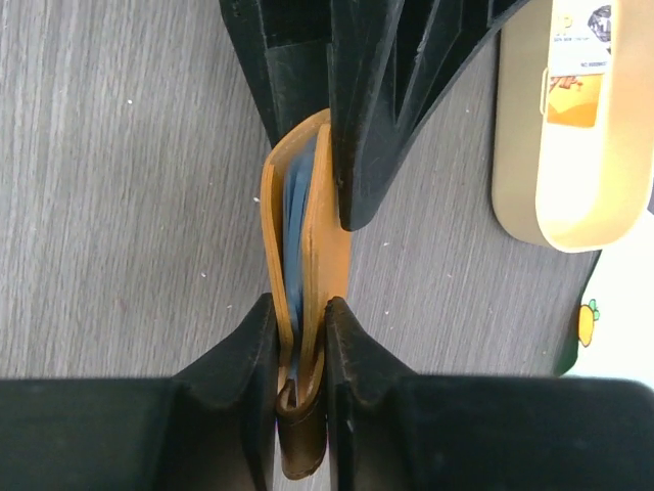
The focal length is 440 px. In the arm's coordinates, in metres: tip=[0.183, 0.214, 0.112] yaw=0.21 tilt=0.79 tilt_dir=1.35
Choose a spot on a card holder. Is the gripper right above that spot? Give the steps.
Card holder: at (325, 240)
Where the gripper would land: (231, 255)
Error right in the image ≈ 0.001 m
Error up in the image ≈ 0.024 m
Image right, in the arm's axes = (cos(yaw), sin(yaw)) = (cos(0.21), sin(0.21)) = (0.978, 0.208)
Image up, in the arm's axes = (-sin(yaw), cos(yaw)) = (-0.208, 0.978)
Move = error right · image right + error up · image up = 0.001 · (0.978, 0.208) + 0.024 · (-0.208, 0.978) = (-0.004, 0.024) m
New position = tip + move = (0.183, 0.214) + (-0.004, 0.024) = (0.179, 0.238) m
Distance to move = √((-0.004)² + 0.024²) = 0.024 m
Lined up (within 0.02 m)? 0.024 ≥ 0.02, so no
